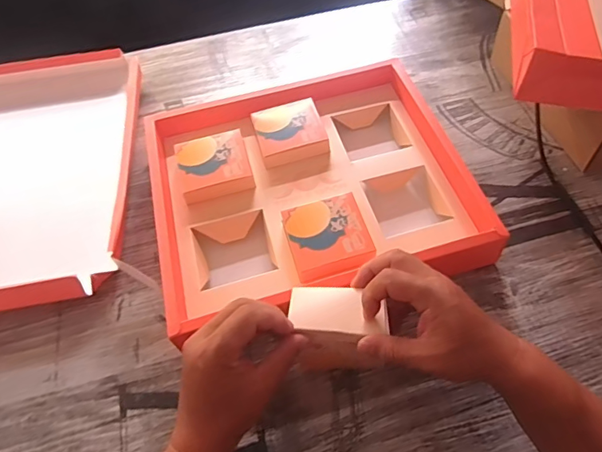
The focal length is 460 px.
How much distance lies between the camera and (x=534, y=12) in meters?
0.521

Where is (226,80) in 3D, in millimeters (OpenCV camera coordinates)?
(-119, -235, 743)

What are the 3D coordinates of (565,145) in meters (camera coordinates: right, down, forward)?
(0.358, -0.109, 0.594)

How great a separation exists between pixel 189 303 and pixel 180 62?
1.518 feet

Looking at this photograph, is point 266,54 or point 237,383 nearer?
point 237,383

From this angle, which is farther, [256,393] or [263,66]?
[263,66]

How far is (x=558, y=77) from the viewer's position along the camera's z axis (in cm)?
49.6

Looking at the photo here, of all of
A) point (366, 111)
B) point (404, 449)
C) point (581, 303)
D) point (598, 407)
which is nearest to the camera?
point (598, 407)

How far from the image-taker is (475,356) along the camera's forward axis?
35.2 cm

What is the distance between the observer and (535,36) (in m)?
0.501

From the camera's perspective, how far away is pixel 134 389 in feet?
1.579

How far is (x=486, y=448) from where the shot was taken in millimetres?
414

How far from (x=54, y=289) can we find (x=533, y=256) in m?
0.537

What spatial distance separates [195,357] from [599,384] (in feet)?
1.277

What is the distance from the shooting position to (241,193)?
57.0 centimetres

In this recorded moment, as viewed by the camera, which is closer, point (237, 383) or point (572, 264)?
point (237, 383)

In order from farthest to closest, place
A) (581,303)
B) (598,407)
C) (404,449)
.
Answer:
(581,303) > (404,449) > (598,407)

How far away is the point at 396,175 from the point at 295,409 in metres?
0.315

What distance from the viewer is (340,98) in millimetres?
650

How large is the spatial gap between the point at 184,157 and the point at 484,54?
51.0cm

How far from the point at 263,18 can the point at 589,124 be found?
3.127 ft

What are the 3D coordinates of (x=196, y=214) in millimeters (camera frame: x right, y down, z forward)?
(-125, -14, 558)

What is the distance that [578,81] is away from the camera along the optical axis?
49.5 centimetres
